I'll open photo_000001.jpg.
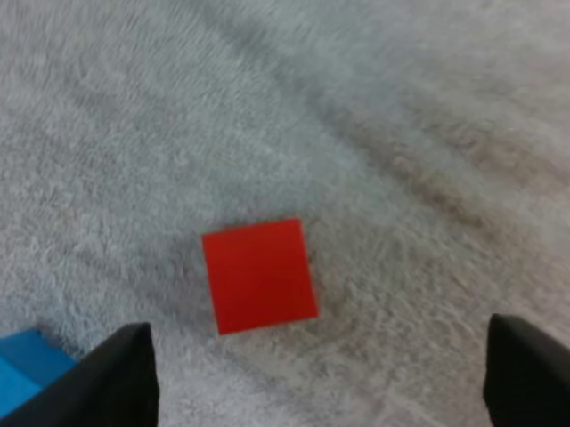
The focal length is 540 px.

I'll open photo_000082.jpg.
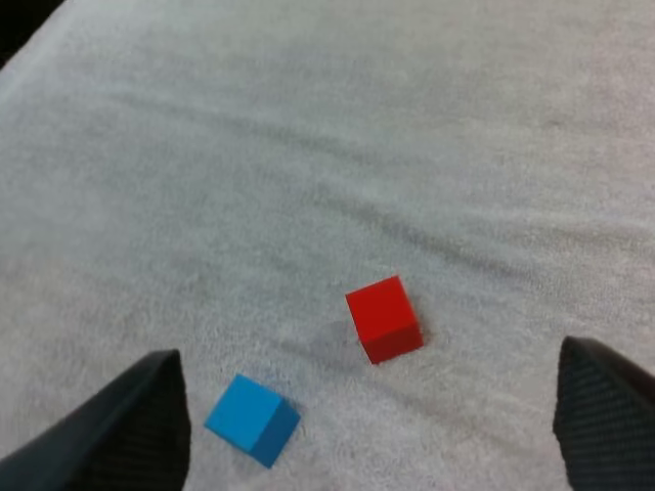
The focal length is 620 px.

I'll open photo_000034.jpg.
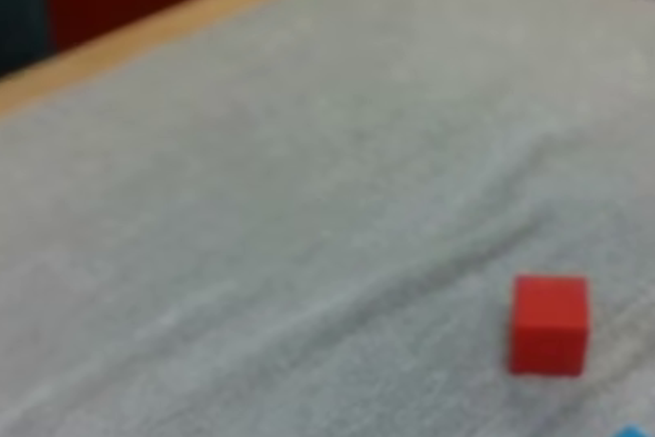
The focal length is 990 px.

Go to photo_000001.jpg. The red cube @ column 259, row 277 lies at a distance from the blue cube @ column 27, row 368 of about 3.7 inches.
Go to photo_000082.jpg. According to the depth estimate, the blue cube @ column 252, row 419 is 15.1 inches from the camera.
